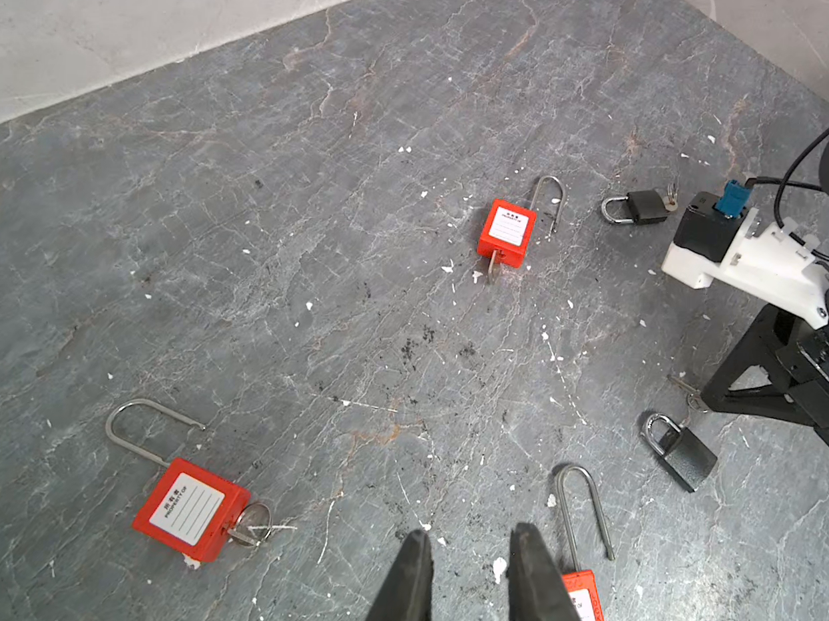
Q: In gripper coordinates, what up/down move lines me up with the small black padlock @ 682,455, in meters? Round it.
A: Down: 0.14 meters
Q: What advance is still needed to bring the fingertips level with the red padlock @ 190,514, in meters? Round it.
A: ~0.12 meters
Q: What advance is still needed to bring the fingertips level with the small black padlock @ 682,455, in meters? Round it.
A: ~0.17 meters
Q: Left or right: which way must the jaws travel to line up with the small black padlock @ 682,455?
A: Right
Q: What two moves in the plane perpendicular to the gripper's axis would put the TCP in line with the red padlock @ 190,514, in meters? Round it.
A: Left: 0.16 meters / down: 0.13 meters
